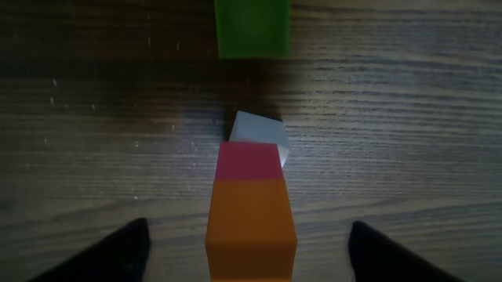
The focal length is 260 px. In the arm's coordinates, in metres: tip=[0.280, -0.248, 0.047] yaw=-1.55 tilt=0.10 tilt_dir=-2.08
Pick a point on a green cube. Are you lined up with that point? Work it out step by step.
Green cube: at (252, 19)
Spot straight below the gripper: (243, 152)
Offset right in the picture: about 0.005 m
Offset up in the picture: about 0.073 m
Picture right, in the arm's axes = (cos(yaw), sin(yaw)) = (cos(-1.55), sin(-1.55)) = (0.021, -1.000)
Picture up, in the arm's axes = (-sin(yaw), cos(yaw)) = (1.000, 0.021)
Move = offset right * picture right + offset up * picture up = 0.005 * (0.021, -1.000) + 0.073 * (1.000, 0.021) = (0.073, -0.003) m
Goal = tip + move = (0.280, -0.248) + (0.073, -0.003) = (0.353, -0.251) m
Length of the move = sqrt(0.073^2 + (-0.003)^2) = 0.073 m
Lined up (within 0.02 m)? 0.073 >= 0.02, so no
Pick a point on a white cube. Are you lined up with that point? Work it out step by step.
White cube: at (255, 128)
Spot straight below the gripper: (243, 152)
Offset right in the picture: about 0.006 m
Offset up in the picture: about 0.023 m
Picture right, in the arm's axes = (cos(yaw), sin(yaw)) = (cos(-1.55), sin(-1.55)) = (0.021, -1.000)
Picture up, in the arm's axes = (-sin(yaw), cos(yaw)) = (1.000, 0.021)
Move = offset right * picture right + offset up * picture up = 0.006 * (0.021, -1.000) + 0.023 * (1.000, 0.021) = (0.023, -0.006) m
Goal = tip + move = (0.280, -0.248) + (0.023, -0.006) = (0.303, -0.254) m
Length of the move = sqrt(0.023^2 + (-0.006)^2) = 0.024 m
Lined up (within 0.02 m)? 0.024 >= 0.02, so no
